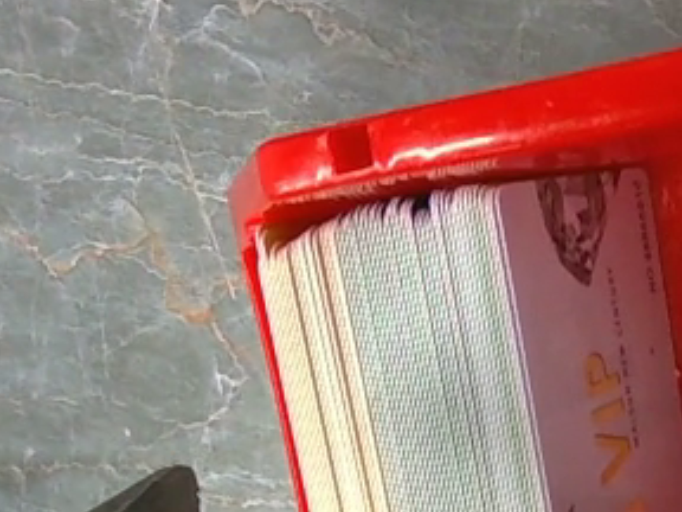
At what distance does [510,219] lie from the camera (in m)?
0.17

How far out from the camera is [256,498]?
26.1cm

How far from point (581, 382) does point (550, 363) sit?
0.01 metres

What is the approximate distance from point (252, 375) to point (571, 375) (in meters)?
0.11

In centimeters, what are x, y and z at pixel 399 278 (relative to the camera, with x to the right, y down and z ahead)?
(1.1, 0.4, 17.1)

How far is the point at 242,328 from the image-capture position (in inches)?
10.16

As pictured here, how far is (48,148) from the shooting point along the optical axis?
28.2 cm

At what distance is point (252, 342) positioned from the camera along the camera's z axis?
0.26 m

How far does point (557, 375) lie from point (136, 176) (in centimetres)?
14.5

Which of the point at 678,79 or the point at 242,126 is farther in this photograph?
the point at 242,126

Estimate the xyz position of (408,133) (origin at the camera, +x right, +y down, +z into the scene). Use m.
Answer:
(0.011, -0.018, 0.145)

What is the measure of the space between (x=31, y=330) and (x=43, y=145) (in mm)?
55

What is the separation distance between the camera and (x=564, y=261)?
0.18 meters

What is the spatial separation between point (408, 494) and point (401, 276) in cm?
4.2

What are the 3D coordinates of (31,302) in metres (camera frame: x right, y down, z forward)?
(-0.091, 0.015, 0.292)

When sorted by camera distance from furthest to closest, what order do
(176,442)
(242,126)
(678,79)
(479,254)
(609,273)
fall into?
(176,442) → (242,126) → (609,273) → (479,254) → (678,79)

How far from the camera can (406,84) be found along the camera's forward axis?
0.23 m

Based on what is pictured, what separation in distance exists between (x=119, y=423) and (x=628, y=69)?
20.1cm

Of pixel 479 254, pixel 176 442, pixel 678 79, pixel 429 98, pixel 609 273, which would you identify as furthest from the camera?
pixel 176 442

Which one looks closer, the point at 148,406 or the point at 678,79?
the point at 678,79

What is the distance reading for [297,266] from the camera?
0.589 feet

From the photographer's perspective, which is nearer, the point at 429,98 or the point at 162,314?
the point at 429,98

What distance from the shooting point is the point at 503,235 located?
164 millimetres
